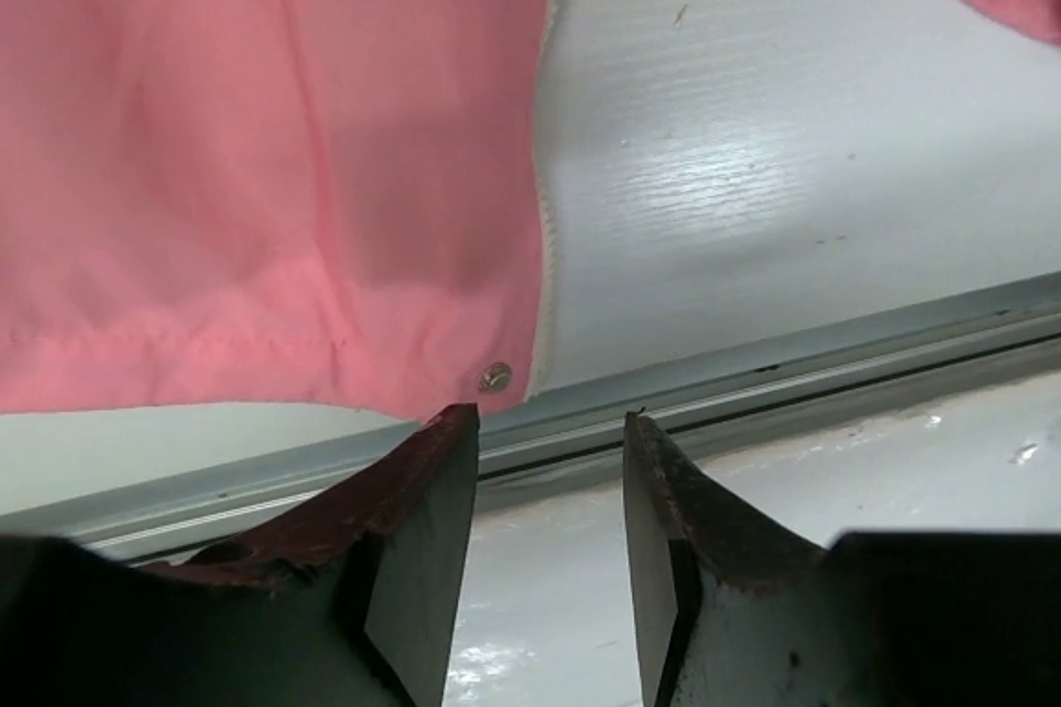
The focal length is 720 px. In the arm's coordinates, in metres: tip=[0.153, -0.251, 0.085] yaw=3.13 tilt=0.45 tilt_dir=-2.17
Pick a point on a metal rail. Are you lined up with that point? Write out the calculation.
Metal rail: at (869, 350)
Spot straight below the gripper: (496, 295)
Gap right in the picture ≈ 0.139 m
Gap up in the picture ≈ -0.043 m
Picture right, in the arm's axes = (cos(yaw), sin(yaw)) = (cos(3.13), sin(3.13)) = (-1.000, 0.012)
Picture up, in the arm's axes = (-sin(yaw), cos(yaw)) = (-0.012, -1.000)
Move = gap right × picture right + gap up × picture up = 0.139 × (-1.000, 0.012) + (-0.043) × (-0.012, -1.000) = (-0.138, 0.045) m
Goal = tip + move = (0.153, -0.251) + (-0.138, 0.045) = (0.015, -0.206) m
Distance to move = √((-0.138)² + 0.045²) = 0.145 m
Lined up (within 0.02 m)? 0.145 ≥ 0.02, so no
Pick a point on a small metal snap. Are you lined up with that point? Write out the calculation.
Small metal snap: at (495, 376)
Spot straight below the gripper: (496, 295)
Gap right in the picture ≈ -0.002 m
Gap up in the picture ≈ -0.026 m
Picture right, in the arm's axes = (cos(yaw), sin(yaw)) = (cos(3.13), sin(3.13)) = (-1.000, 0.012)
Picture up, in the arm's axes = (-sin(yaw), cos(yaw)) = (-0.012, -1.000)
Move = gap right × picture right + gap up × picture up = -0.002 × (-1.000, 0.012) + (-0.026) × (-0.012, -1.000) = (0.002, 0.026) m
Goal = tip + move = (0.153, -0.251) + (0.002, 0.026) = (0.155, -0.225) m
Distance to move = √(0.002² + 0.026²) = 0.026 m
Lined up (within 0.02 m)? 0.026 ≥ 0.02, so no
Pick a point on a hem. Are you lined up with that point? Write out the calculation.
Hem: at (266, 372)
Spot straight below the gripper: (496, 295)
Gap right in the picture ≈ -0.065 m
Gap up in the picture ≈ -0.015 m
Picture right, in the arm's axes = (cos(yaw), sin(yaw)) = (cos(3.13), sin(3.13)) = (-1.000, 0.012)
Picture up, in the arm's axes = (-sin(yaw), cos(yaw)) = (-0.012, -1.000)
Move = gap right × picture right + gap up × picture up = -0.065 × (-1.000, 0.012) + (-0.015) × (-0.012, -1.000) = (0.065, 0.014) m
Goal = tip + move = (0.153, -0.251) + (0.065, 0.014) = (0.218, -0.237) m
Distance to move = √(0.065² + 0.014²) = 0.066 m
Lined up (within 0.02 m)? 0.066 ≥ 0.02, so no
